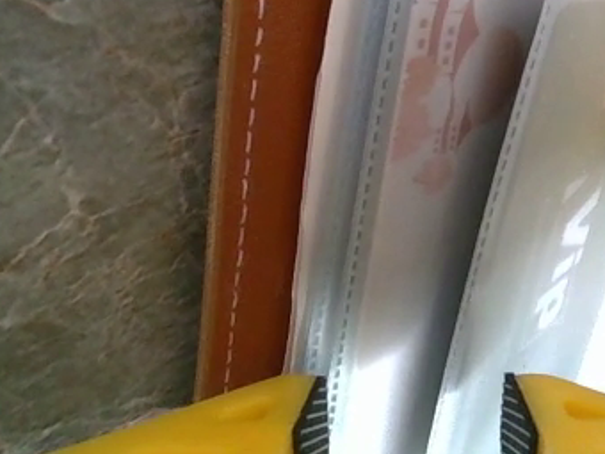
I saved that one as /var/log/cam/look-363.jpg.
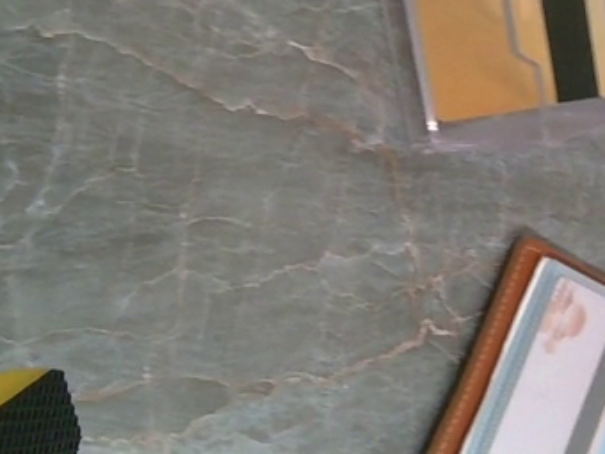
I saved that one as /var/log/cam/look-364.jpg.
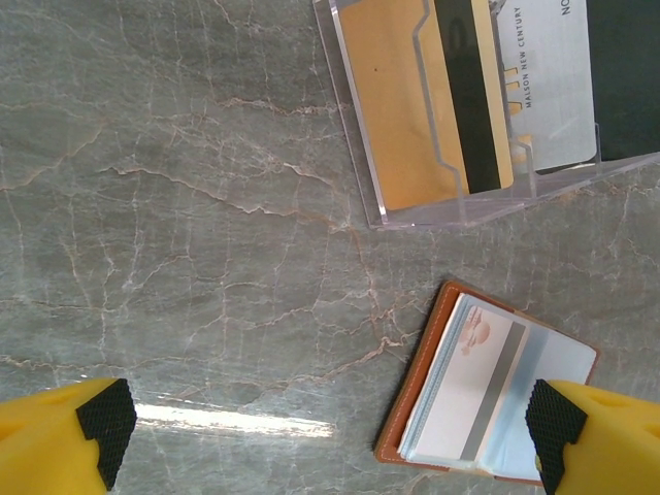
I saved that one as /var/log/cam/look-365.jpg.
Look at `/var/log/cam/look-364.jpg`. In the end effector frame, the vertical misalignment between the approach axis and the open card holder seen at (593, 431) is 14.0cm down.
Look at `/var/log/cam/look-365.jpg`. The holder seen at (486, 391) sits 17.3cm from the gripper's fingertips.
